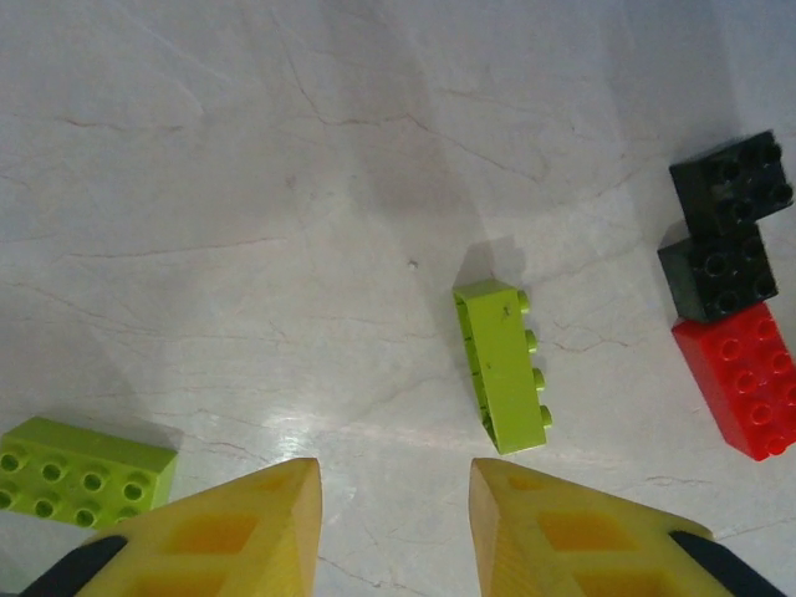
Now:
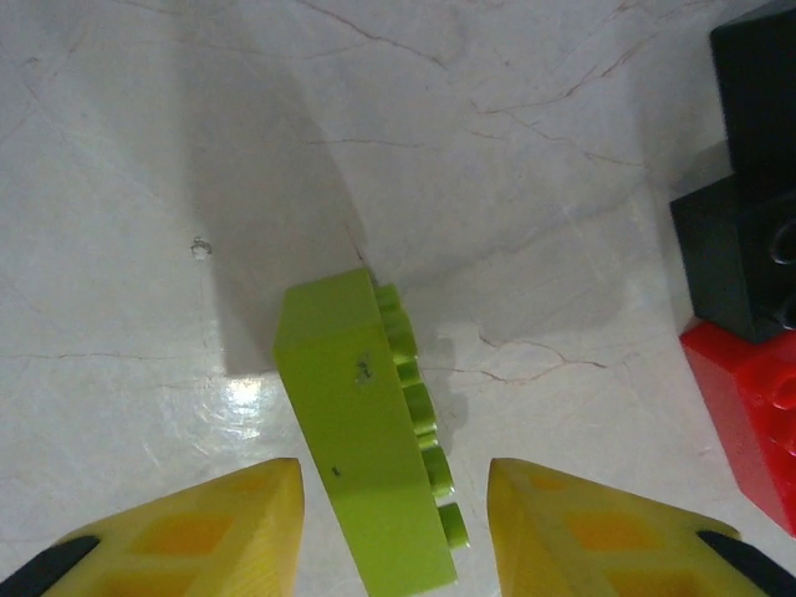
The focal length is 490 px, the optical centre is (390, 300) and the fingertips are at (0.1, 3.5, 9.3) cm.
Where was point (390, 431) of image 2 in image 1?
[517, 347]
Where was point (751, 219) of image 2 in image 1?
[694, 254]
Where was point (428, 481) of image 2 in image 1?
[533, 382]
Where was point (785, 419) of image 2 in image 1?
[731, 368]
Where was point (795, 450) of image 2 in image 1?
[739, 387]
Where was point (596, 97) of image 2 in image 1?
[612, 197]
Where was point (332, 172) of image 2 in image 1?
[480, 229]
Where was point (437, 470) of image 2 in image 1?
[537, 378]
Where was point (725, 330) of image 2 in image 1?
[694, 321]
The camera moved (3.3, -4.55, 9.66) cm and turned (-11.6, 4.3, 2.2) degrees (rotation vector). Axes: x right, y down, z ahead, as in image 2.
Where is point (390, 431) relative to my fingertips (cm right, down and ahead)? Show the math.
Match in image 1: (517, 347)
Lens distortion: small
With the camera's turn undone = (517, 347) rotated by (11.6, -4.3, -2.2) degrees = (478, 243)
Disparity in y = 243 - 431 = -188 px
Pixels from centre = 243 - 300 = -57 px
Depth = (focal length * move down - pixels from centre * move ahead) / disparity = (490 * (-4.55) - (-57) * 9.66) / (-188) = (-2229.5 - (-550.62)) / (-188) = -1678.88 / (-188) = 8.9 cm
Right of the camera = (x - centre x) * depth / focal length = (390 - 390) * 8.9 / 490 = 0.0 cm
Down from the camera = (y - centre y) * depth / focal length = (431 - 300) * 8.9 / 490 = 2.4 cm
Offset = (right, down, depth) - fingertips = (0.0, 2.4, 8.9) - (0.1, 3.5, 9.3) = (-0.1, -1.1, -0.4) cm
Would closing now pinch that exact spot? maybe
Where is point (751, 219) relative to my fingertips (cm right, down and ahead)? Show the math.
Match in image 1: (694, 254)
Lens distortion: small
With the camera's turn undone = (694, 254) rotated by (11.6, -4.3, -2.2) degrees = (653, 144)
Disparity in x = 653 - 751 = -98 px
Pixels from centre = 653 - 390 = 263 px
Depth = (focal length * move right - pixels from centre * move ahead) / disparity = (490 * 3.3 - 263 * 9.66) / (-98) = (1617 - 2540.58) / (-98) = -923.58 / (-98) = 9.4 cm
Right of the camera = (x - centre x) * depth / focal length = (751 - 390) * 9.4 / 490 = 6.9 cm
Down from the camera = (y - centre y) * depth / focal length = (219 - 300) * 9.4 / 490 = -1.6 cm
Offset = (right, down, depth) - fingertips = (6.9, -1.6, 9.4) - (0.1, 3.5, 9.3) = (6.8, -5.1, 0.1) cm
Would closing now pinch that exact spot? no
